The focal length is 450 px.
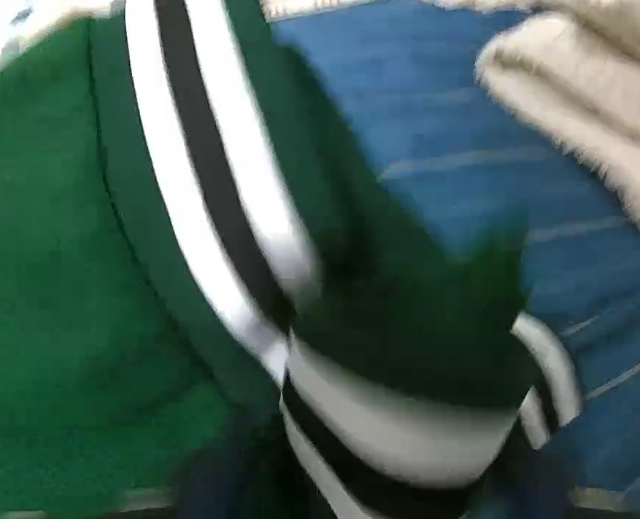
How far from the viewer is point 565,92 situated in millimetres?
342

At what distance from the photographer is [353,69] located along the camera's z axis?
33.7 centimetres

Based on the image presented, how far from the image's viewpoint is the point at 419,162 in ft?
0.970

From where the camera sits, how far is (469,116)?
324mm

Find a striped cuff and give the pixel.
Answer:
[402,452]

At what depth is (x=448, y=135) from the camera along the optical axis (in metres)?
0.312

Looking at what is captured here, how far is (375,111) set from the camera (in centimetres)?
31.6

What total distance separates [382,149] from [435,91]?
0.282 ft

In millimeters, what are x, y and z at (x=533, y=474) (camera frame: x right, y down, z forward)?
(44, 44, 78)

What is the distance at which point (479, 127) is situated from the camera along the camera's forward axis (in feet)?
1.051

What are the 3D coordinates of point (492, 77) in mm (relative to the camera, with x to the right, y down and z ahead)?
(146, -164, 350)

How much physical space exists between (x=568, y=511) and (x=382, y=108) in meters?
0.299

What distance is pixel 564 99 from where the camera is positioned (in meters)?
0.344
